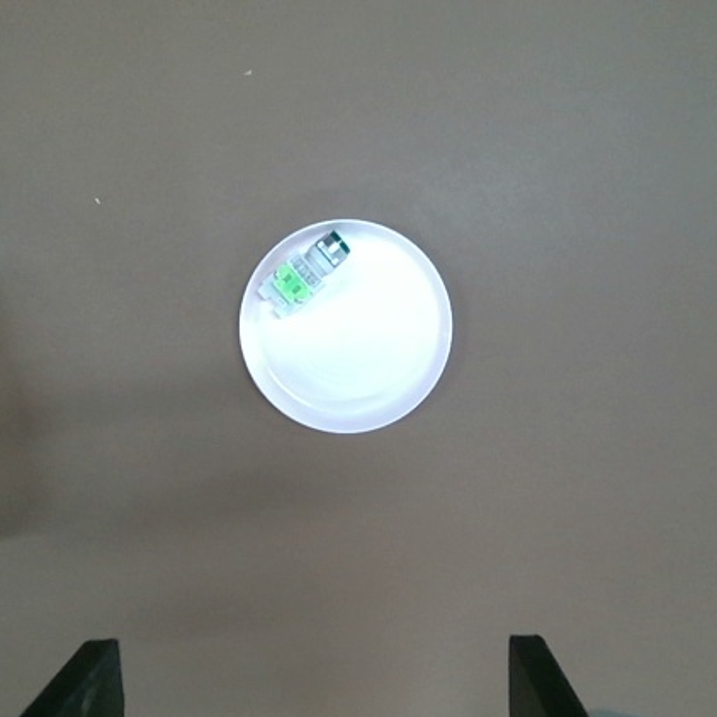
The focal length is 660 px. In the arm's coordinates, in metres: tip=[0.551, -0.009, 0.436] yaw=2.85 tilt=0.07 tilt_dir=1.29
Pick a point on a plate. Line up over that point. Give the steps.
Plate: at (349, 364)
Going straight down, the gripper lands at: (341, 388)
Gap right in the picture ~ 0.007 m
Gap up in the picture ~ 0.022 m
Picture right, in the arm's axes = (cos(yaw), sin(yaw)) = (cos(2.85), sin(2.85)) = (-0.958, 0.287)
Picture up, in the arm's axes = (-sin(yaw), cos(yaw)) = (-0.287, -0.958)
Move = gap right * picture right + gap up * picture up = 0.007 * (-0.958, 0.287) + 0.022 * (-0.287, -0.958) = (-0.013, -0.019) m
Goal = tip + move = (0.551, -0.009) + (-0.013, -0.019) = (0.538, -0.028) m
Length of the move = sqrt((-0.013)**2 + (-0.019)**2) = 0.023 m
Lined up to begin with (within 0.02 m)? 0.023 >= 0.02, so no
